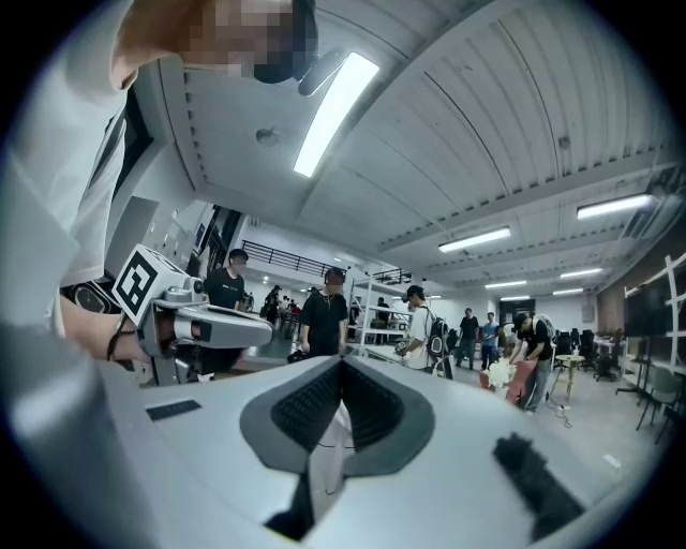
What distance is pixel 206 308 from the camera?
17.2 centimetres

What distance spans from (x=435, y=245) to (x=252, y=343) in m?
3.93

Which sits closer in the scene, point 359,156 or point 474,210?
point 359,156

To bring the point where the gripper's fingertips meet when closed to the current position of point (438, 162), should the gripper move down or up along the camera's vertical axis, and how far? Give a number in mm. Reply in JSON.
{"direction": "up", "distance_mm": 1348}

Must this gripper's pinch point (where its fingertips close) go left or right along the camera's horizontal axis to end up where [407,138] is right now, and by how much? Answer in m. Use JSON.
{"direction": "right", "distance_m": 0.642}

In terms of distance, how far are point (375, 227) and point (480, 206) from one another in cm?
187.7

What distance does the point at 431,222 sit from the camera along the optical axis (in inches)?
101.84

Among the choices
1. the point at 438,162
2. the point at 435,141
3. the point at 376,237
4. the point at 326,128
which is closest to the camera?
the point at 326,128

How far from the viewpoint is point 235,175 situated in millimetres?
2013

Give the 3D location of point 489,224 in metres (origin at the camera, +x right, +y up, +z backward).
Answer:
(2.481, 0.881, -2.178)

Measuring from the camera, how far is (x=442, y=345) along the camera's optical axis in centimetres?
139.5

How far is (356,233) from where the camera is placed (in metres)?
3.46

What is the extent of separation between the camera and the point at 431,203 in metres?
2.15

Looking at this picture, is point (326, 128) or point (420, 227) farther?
point (420, 227)

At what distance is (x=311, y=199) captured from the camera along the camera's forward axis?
2.22 metres

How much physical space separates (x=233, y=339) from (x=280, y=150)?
89.77 inches

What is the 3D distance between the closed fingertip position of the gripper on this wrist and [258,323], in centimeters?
11.6

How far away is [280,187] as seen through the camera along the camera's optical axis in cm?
225.6

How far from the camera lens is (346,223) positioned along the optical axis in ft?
10.30

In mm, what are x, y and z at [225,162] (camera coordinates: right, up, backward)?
(-1759, 1658, -1749)

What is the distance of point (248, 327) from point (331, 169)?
6.338ft

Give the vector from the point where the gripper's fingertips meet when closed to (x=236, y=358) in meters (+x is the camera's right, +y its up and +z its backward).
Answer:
(-0.138, -0.058, -0.070)

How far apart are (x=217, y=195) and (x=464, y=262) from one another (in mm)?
5796

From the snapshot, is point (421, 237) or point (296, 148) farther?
point (421, 237)

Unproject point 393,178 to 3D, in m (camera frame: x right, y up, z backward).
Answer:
(0.628, 1.266, -1.874)

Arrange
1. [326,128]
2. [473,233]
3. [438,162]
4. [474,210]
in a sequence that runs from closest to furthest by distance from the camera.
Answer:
[326,128], [438,162], [474,210], [473,233]

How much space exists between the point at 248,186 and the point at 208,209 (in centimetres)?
157.3
